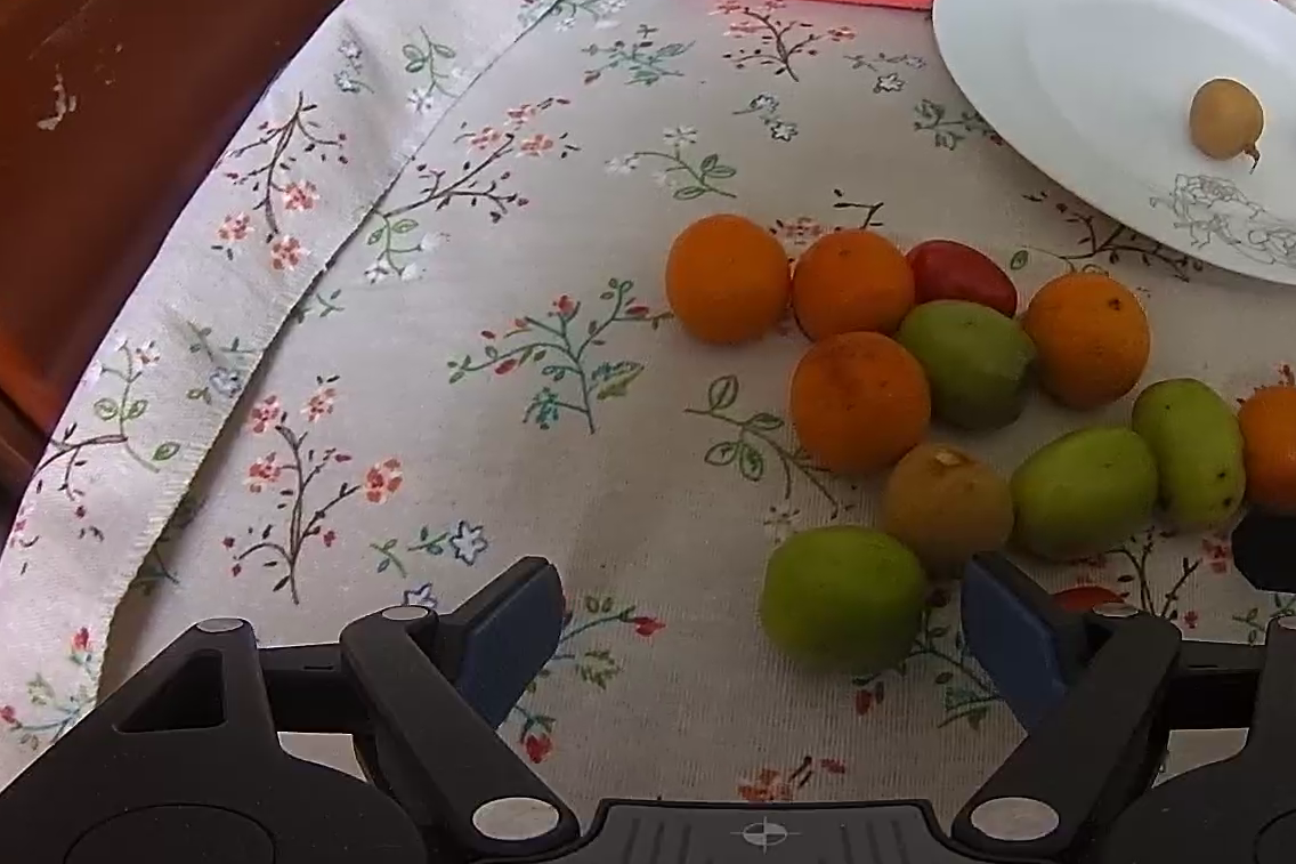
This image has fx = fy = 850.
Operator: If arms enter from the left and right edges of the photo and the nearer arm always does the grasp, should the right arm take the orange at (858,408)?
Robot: yes
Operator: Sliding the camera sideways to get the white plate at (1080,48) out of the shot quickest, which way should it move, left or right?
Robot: left
